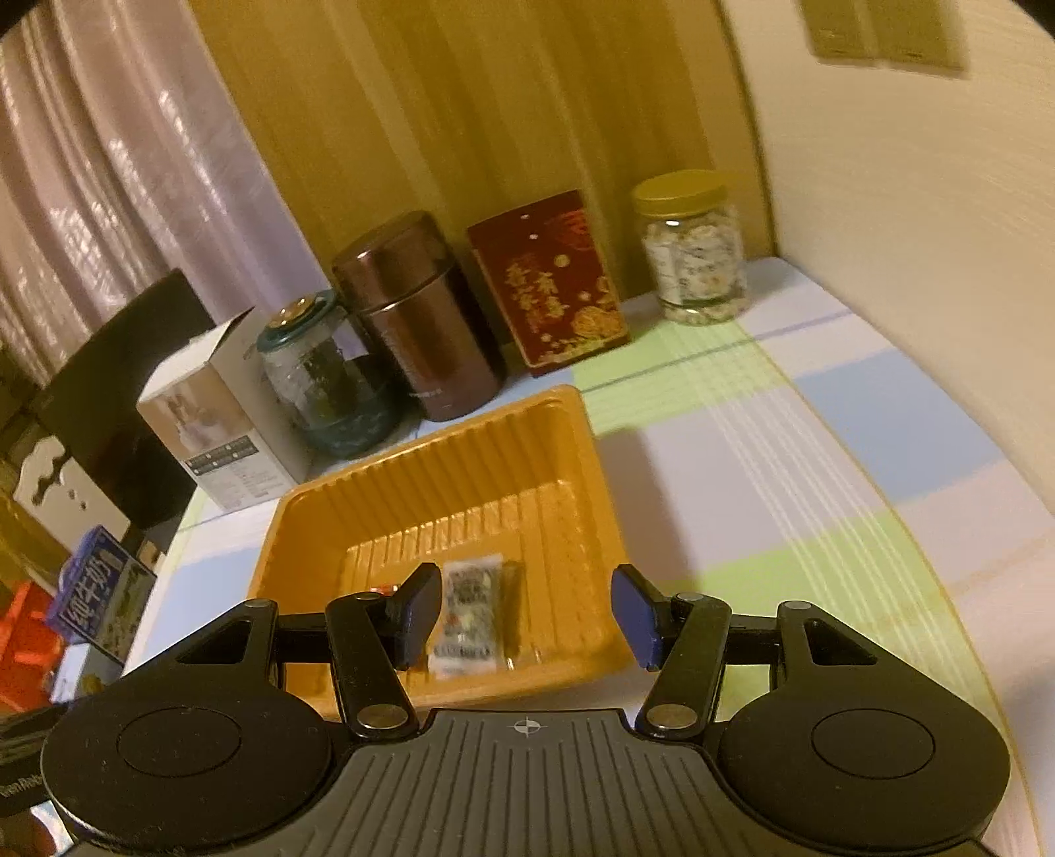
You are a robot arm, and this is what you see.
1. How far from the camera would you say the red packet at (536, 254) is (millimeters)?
405 mm.
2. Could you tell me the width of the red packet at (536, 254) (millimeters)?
100 mm.
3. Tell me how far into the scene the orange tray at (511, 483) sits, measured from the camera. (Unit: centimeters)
37.5 cm.
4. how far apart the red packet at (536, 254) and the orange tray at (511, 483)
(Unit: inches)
7.9 in.
